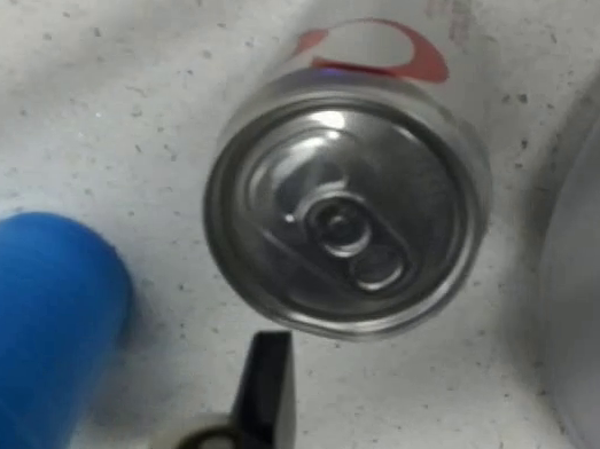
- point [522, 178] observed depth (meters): 0.261
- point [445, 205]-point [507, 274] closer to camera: point [445, 205]
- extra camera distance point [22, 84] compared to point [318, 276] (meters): 0.110
